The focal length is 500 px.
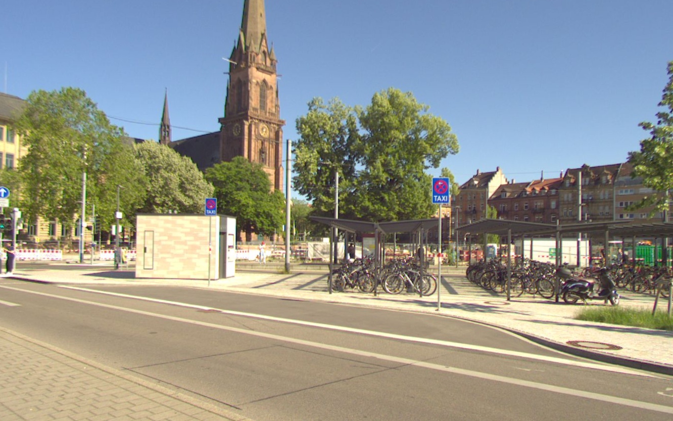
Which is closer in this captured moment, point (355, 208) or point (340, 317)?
point (340, 317)

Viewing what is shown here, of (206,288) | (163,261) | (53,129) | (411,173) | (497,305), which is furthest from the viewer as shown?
(53,129)

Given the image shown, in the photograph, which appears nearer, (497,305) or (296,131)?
(497,305)

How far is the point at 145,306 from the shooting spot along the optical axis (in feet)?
43.7

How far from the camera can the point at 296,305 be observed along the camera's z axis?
43.8 feet

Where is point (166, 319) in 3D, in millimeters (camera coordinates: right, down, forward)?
(-3639, 2267, 10800)

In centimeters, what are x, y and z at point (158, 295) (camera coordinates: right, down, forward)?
(-564, 264, 1597)

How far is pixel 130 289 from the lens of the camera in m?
18.4

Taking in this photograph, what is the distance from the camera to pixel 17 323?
9422mm

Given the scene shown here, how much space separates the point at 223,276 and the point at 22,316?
12.9 metres

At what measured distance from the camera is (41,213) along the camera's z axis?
68747 millimetres

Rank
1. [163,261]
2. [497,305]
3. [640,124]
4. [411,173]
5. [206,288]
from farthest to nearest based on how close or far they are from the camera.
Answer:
[411,173] > [163,261] > [206,288] > [497,305] > [640,124]

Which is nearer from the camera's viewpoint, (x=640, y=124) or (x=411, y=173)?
(x=640, y=124)

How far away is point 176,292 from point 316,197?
150ft

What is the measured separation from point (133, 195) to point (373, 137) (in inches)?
1270

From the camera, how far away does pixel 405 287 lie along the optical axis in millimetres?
17252

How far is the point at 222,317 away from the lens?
37.3ft

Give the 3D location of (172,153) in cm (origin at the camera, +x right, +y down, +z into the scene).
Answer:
(-2414, -810, 7480)

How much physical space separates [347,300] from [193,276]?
32.3ft

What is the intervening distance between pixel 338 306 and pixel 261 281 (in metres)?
10.9

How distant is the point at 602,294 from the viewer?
18.6 meters

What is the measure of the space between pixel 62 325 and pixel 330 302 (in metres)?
6.70

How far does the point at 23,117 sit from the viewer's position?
6354 centimetres
